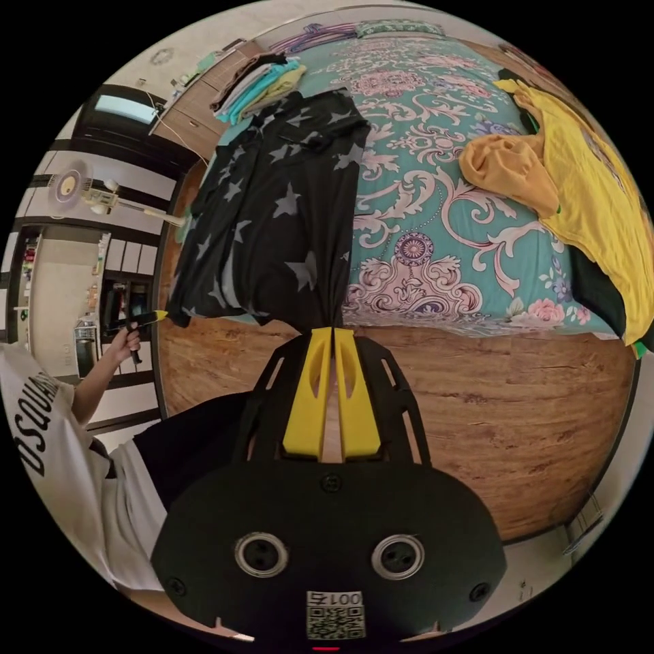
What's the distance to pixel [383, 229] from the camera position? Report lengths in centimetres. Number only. 25.5
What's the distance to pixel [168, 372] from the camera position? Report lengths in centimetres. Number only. 195.1
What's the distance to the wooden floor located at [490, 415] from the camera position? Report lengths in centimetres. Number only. 66.4
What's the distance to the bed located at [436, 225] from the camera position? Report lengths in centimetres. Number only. 22.3
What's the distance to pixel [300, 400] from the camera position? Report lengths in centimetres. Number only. 7.4
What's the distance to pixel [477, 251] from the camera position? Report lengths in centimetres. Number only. 20.2
